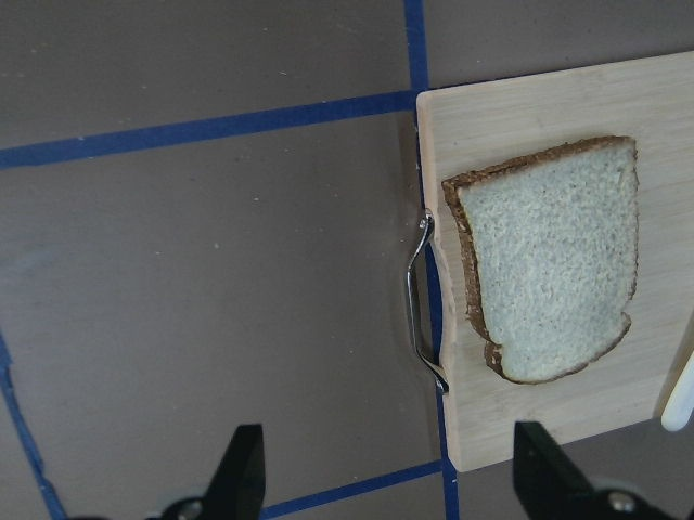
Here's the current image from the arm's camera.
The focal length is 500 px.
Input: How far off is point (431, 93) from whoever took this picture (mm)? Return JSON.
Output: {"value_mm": 261}
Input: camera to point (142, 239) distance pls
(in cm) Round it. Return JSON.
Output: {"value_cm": 26}
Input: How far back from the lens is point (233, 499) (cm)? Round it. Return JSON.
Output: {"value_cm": 11}
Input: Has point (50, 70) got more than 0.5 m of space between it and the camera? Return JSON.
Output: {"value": false}
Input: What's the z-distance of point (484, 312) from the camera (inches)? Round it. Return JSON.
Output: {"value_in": 11}
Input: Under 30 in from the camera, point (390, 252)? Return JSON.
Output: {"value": true}
